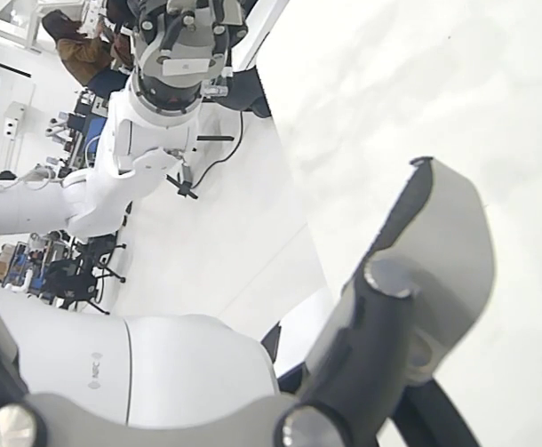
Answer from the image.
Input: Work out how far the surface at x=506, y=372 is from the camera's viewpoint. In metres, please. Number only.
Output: 0.25
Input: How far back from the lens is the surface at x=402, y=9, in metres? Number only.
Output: 0.38
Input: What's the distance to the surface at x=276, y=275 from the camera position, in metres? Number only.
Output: 1.75
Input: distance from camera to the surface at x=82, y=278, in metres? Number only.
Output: 3.71
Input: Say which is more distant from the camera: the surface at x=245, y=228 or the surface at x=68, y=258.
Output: surface at x=68, y=258
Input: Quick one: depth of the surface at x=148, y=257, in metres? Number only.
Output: 3.48
